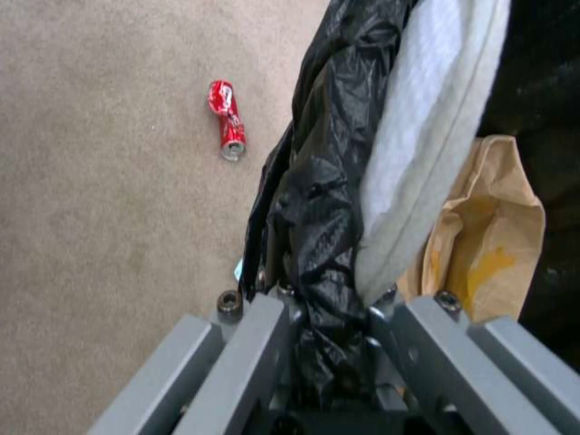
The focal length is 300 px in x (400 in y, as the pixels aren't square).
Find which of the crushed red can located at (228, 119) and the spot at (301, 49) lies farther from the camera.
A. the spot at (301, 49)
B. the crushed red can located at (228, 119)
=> A. the spot at (301, 49)
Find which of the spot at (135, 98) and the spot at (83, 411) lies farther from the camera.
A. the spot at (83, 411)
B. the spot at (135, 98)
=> B. the spot at (135, 98)
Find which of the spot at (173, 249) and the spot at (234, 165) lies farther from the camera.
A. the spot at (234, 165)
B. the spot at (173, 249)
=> A. the spot at (234, 165)
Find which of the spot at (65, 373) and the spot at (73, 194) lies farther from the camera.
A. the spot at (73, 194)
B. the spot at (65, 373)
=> A. the spot at (73, 194)
